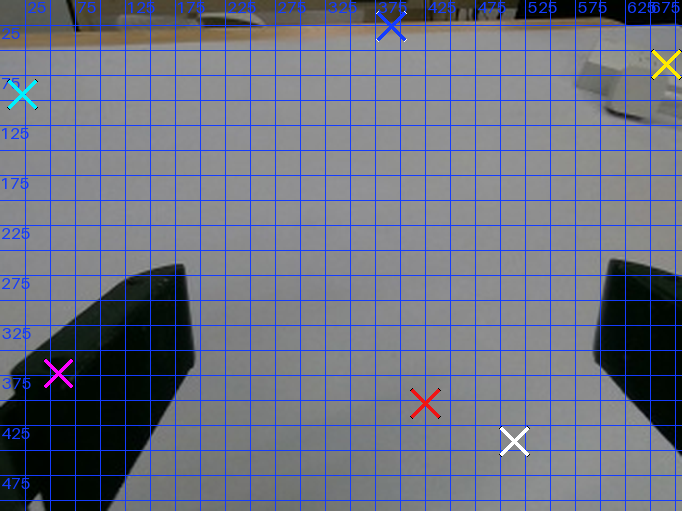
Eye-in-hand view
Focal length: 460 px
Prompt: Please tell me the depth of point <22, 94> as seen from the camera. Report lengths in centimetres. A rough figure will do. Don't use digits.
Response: Thirty-one centimetres.

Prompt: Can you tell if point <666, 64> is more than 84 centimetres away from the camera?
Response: No.

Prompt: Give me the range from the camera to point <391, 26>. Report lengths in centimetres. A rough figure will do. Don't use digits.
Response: Fifty-four centimetres.

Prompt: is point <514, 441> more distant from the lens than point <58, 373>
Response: Yes.

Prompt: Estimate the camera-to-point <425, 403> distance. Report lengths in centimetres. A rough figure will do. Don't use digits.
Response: Seventeen centimetres.

